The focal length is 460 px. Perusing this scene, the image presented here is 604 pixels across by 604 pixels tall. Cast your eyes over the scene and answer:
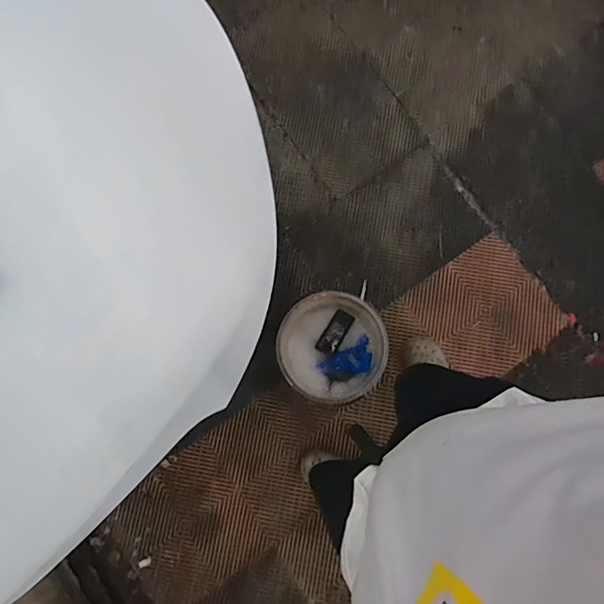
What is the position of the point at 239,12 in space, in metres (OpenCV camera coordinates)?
(-0.228, -1.054, 1.668)

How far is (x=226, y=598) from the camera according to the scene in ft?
4.41

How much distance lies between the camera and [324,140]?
5.477 feet

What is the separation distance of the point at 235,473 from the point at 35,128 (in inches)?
43.08

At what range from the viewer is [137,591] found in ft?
4.95

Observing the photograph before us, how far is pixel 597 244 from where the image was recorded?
1.55 m

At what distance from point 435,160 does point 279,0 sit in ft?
2.70

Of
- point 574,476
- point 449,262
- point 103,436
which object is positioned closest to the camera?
point 574,476

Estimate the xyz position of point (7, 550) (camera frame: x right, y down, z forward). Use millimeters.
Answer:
(-439, 370, 682)

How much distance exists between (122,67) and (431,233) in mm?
1104

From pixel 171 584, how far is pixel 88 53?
1.40 meters

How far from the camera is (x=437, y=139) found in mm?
1633

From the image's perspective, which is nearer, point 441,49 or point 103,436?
point 103,436

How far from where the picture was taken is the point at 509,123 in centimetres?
163.5

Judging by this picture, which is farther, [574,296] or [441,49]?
[441,49]

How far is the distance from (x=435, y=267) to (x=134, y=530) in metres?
1.30

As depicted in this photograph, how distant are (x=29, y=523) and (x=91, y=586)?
971 millimetres

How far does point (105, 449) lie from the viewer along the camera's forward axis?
2.361 ft

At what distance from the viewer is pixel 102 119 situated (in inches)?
32.27

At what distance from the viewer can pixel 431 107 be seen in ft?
5.53

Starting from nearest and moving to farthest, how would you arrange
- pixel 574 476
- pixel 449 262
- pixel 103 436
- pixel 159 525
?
1. pixel 574 476
2. pixel 103 436
3. pixel 159 525
4. pixel 449 262

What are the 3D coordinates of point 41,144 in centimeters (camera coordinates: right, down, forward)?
(-46.4, -28.1, 81.4)
